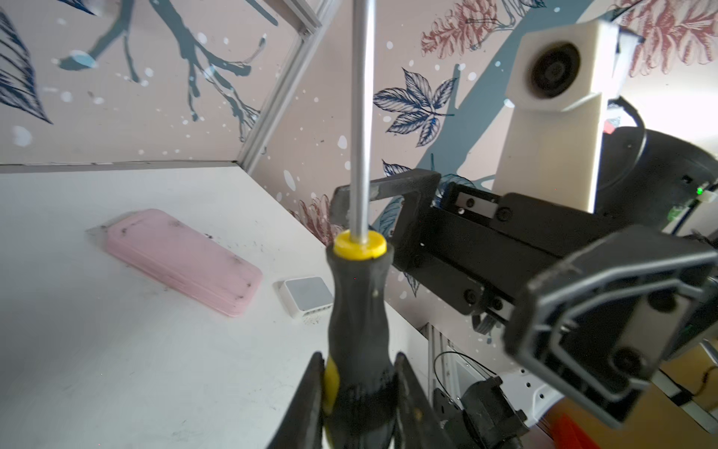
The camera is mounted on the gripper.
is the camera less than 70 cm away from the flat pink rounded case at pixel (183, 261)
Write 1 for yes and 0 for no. 1
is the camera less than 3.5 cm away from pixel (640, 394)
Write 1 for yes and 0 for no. 0
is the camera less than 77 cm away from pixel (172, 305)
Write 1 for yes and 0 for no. 1
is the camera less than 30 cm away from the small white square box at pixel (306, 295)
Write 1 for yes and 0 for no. 0
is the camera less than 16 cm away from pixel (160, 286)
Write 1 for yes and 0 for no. 0
